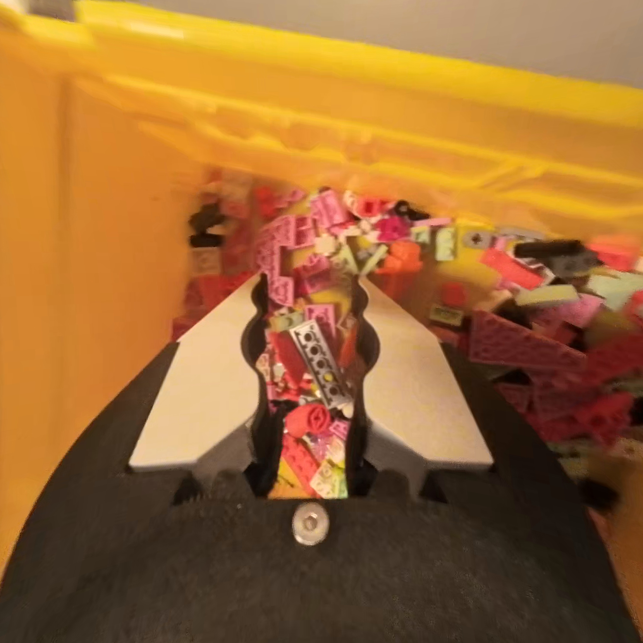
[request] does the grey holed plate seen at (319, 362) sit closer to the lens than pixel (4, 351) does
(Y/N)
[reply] N
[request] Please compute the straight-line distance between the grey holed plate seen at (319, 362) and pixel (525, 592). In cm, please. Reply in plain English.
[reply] It comes to 13.2 cm.
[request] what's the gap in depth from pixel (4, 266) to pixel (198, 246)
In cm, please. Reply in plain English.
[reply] Roughly 7.7 cm farther from the camera.
